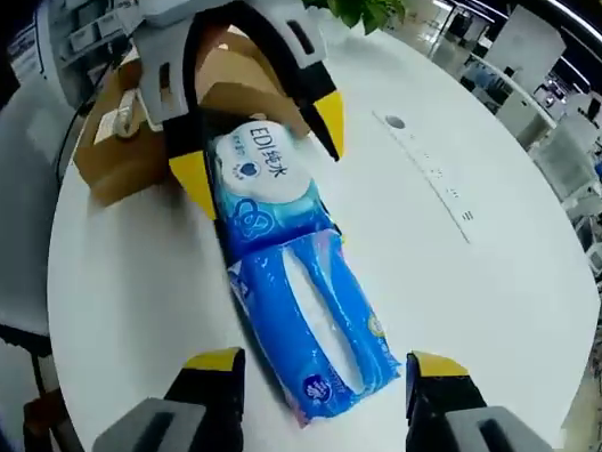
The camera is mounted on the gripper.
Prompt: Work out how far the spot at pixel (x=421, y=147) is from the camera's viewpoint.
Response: It's 366 mm away.

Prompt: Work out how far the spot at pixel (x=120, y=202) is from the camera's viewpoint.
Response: It's 239 mm away.

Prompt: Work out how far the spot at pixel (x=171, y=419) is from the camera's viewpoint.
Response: It's 45 mm away.

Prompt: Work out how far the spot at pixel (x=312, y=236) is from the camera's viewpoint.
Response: It's 183 mm away.

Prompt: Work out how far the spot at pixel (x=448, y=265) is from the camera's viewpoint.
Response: It's 254 mm away.

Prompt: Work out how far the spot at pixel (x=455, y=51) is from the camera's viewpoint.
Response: It's 3391 mm away.

